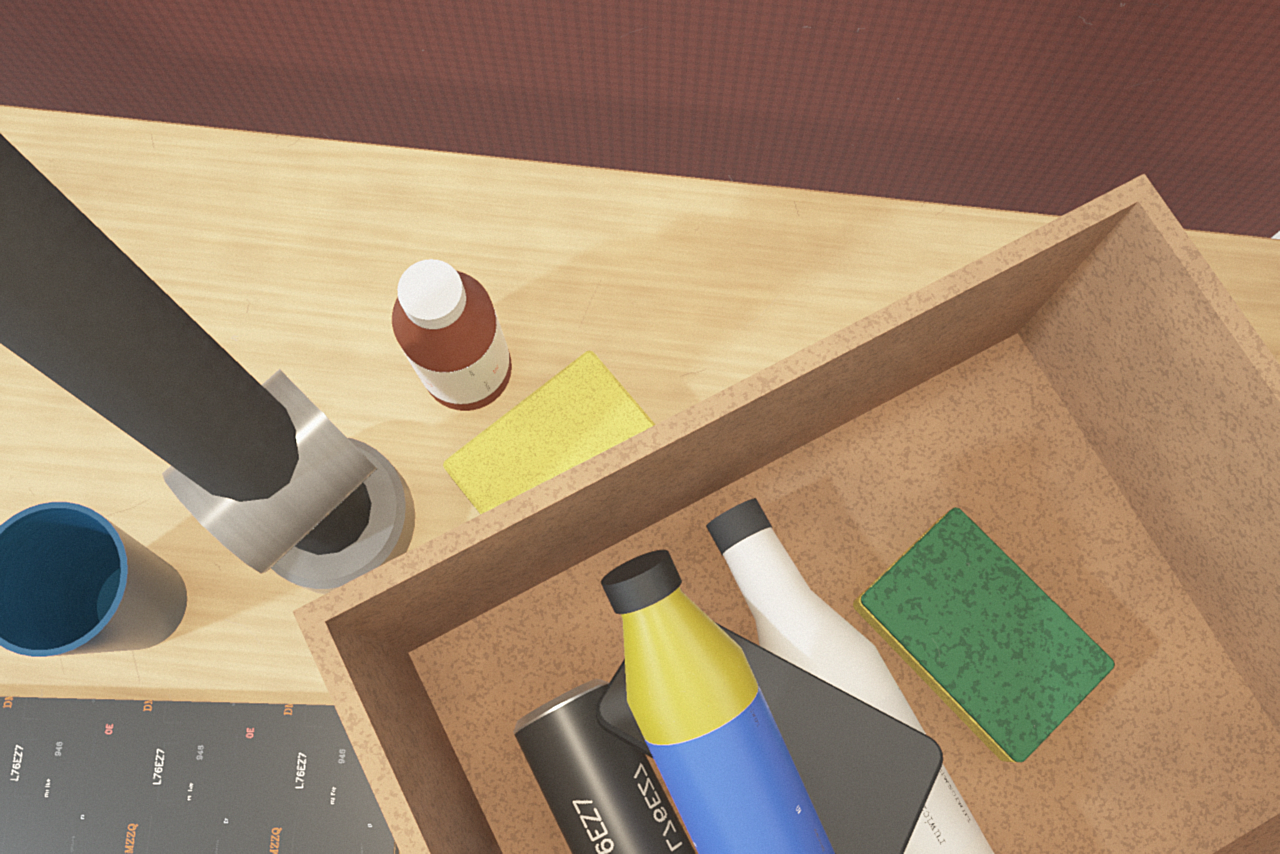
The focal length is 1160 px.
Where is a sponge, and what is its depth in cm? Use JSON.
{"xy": [984, 636], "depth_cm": 58.7}
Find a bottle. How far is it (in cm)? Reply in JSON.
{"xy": [707, 720], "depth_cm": 44.7}
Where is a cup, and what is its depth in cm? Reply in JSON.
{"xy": [81, 585], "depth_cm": 60.5}
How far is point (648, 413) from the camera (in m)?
0.651
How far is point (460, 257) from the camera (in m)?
0.676
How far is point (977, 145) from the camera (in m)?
0.952
